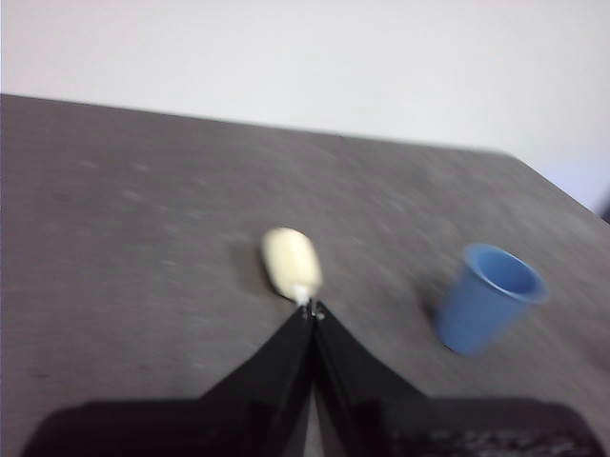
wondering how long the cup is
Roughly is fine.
Looks like 12 centimeters.

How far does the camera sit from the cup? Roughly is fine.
Its depth is about 42 centimeters.

